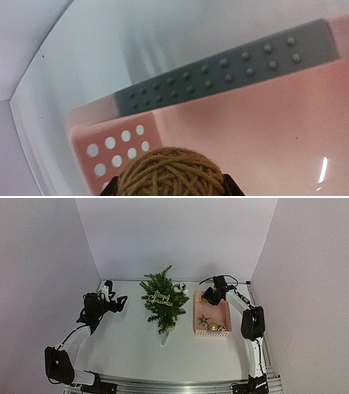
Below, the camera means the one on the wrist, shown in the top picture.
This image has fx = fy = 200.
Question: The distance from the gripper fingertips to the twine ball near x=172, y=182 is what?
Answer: Looks like 1.0 in.

